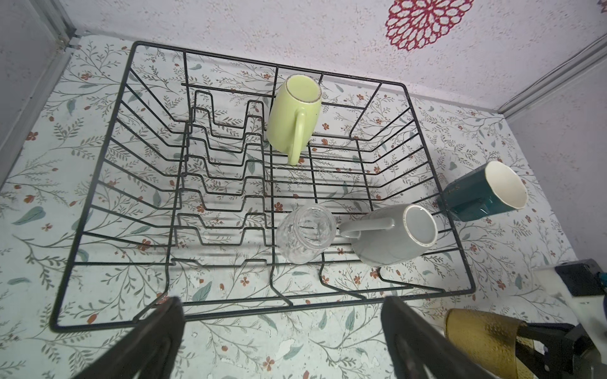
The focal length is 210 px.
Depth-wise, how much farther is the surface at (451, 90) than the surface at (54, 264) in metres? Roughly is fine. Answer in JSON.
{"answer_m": 0.36}
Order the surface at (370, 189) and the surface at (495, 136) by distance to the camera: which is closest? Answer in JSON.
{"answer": "surface at (370, 189)"}
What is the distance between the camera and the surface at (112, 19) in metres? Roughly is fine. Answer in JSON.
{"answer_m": 0.44}
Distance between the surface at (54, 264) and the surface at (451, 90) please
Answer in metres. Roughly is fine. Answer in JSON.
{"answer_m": 0.95}
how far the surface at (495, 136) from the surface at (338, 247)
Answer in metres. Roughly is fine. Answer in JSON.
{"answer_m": 0.61}
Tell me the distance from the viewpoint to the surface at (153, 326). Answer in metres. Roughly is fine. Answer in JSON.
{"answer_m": 0.07}
